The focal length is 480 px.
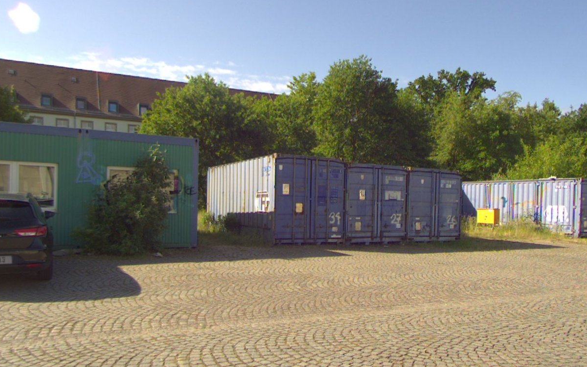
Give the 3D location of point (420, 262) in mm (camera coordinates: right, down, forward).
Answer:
(3010, 1794, 11200)

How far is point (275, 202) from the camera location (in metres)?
14.4

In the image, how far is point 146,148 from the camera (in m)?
12.7

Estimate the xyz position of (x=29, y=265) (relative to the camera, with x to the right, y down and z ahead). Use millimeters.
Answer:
(-4053, 1213, 7402)

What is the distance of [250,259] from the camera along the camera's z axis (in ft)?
35.9

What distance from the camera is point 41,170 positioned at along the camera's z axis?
12.1m

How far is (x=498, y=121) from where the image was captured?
48.9 m

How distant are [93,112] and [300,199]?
57193 millimetres

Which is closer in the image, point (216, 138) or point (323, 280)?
point (323, 280)

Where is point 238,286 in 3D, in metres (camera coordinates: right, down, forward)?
(-0.90, 1.62, 7.77)

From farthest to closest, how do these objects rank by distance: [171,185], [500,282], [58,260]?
[171,185] → [58,260] → [500,282]

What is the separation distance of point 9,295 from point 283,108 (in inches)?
1316

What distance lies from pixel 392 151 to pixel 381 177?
2998 centimetres

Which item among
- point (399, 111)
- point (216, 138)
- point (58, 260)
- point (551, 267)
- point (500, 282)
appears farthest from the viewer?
point (399, 111)

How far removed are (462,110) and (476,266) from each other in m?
40.4

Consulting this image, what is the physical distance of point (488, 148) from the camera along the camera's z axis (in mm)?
47378

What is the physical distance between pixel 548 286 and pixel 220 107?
84.1ft

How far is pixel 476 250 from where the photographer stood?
14.0 m

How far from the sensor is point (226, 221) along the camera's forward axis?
1696 cm

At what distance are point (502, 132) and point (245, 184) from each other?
37.8 m

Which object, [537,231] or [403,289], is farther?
[537,231]

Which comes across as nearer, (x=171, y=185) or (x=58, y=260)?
(x=58, y=260)

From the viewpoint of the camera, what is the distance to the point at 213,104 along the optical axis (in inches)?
1258
